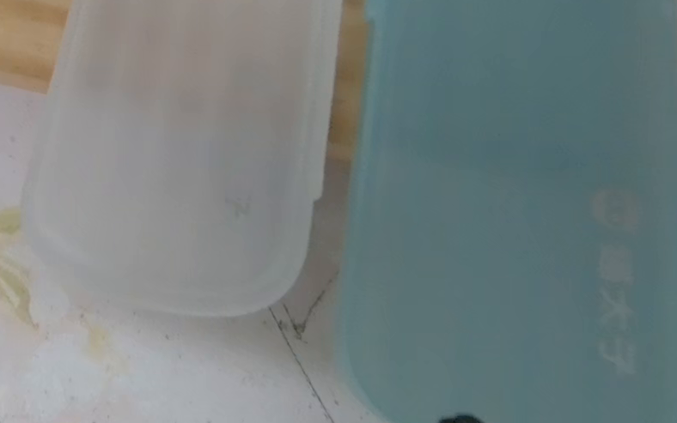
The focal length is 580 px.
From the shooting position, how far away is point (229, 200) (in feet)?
0.46

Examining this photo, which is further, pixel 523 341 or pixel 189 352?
pixel 189 352

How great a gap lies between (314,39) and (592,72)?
0.07 meters

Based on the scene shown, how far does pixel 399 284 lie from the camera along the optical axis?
0.15 m

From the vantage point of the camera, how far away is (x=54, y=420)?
0.648 feet

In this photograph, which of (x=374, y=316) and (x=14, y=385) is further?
(x=14, y=385)

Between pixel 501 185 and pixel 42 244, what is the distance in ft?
0.37

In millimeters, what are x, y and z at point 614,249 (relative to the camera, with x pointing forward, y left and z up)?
(158, -59, -6)

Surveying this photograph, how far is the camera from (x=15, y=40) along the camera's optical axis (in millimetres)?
157

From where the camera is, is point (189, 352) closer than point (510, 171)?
No

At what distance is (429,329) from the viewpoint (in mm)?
147

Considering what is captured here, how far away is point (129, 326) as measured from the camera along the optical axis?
209 mm

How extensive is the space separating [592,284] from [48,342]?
0.17 metres

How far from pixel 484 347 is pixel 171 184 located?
7.8 cm

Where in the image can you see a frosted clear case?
(192, 20)

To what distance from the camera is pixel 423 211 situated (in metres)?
0.15

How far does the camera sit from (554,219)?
0.16 metres

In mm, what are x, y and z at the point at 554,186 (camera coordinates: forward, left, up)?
(159, -48, 7)
